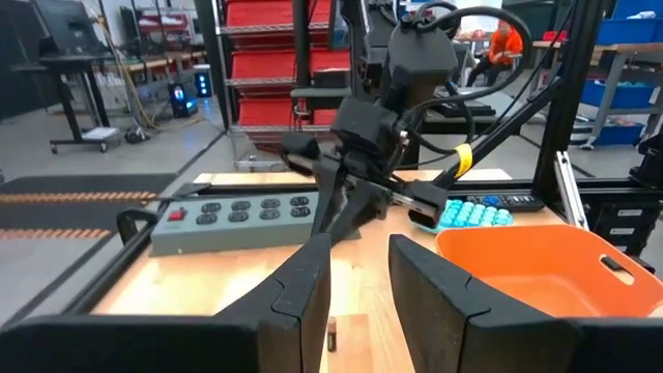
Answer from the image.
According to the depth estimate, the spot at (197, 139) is 158 inches from the camera.
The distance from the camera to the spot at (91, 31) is 141 inches.
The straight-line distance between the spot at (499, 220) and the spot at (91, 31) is 179 inches.
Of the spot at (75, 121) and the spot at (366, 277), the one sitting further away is the spot at (75, 121).
